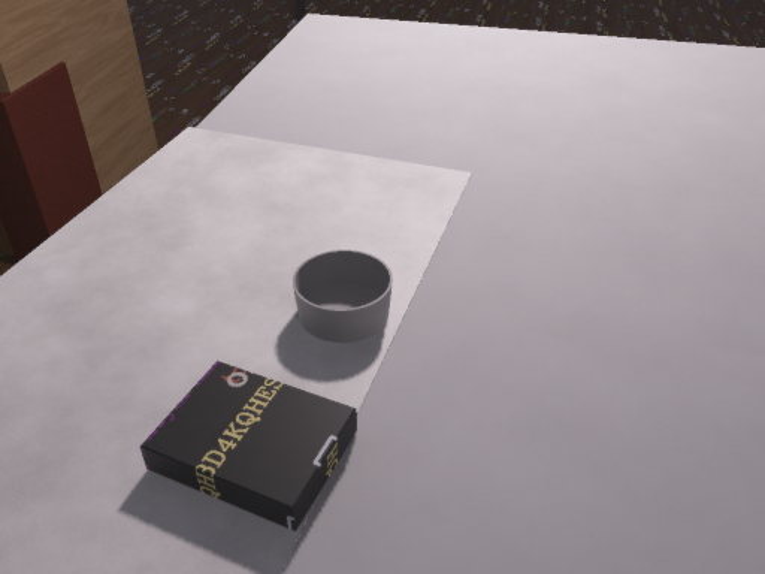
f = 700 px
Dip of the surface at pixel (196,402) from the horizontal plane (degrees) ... 0
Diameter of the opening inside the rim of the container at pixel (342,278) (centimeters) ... 6
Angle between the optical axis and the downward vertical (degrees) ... 52
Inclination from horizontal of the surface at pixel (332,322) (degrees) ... 86
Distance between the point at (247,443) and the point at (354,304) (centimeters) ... 14
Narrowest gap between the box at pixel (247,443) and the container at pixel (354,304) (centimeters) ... 6
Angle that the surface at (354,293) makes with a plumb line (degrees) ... 90
